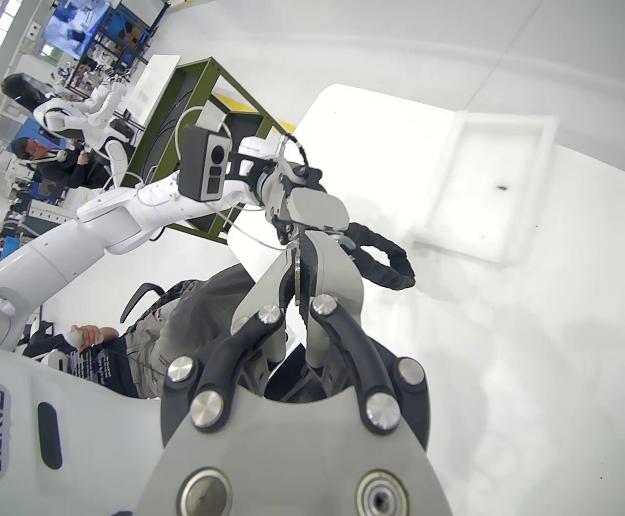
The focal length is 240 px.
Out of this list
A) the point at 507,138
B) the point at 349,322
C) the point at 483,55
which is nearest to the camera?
the point at 349,322

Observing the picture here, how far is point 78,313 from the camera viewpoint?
9.538 feet

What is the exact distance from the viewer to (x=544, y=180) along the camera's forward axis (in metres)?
0.35

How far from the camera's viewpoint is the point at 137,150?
1.03 meters

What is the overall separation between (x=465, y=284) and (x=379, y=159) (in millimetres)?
328

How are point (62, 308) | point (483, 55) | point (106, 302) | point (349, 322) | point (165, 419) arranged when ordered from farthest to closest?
point (62, 308)
point (106, 302)
point (483, 55)
point (349, 322)
point (165, 419)

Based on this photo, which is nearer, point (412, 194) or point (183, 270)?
point (412, 194)

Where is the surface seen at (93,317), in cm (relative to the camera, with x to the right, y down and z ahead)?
(-240.5, 78.4, 262.7)

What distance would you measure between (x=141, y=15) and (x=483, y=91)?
642.6 cm

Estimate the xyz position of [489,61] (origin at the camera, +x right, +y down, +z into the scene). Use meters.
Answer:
(0.923, -0.920, 1.019)

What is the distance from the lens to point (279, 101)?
5.856ft

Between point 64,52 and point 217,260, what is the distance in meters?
5.20

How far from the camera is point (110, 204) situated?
377 mm

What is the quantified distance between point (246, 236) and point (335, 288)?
2.188 feet

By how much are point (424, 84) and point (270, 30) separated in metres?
1.82

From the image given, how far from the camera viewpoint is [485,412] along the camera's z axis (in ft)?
1.09

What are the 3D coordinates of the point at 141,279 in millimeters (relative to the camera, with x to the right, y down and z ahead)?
(-1537, 289, 2235)

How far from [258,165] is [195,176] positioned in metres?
0.10

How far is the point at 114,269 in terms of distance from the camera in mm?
2635

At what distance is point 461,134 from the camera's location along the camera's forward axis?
415 mm

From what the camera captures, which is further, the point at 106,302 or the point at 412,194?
the point at 106,302

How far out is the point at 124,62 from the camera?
4076 mm

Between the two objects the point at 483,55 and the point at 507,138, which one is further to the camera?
the point at 483,55
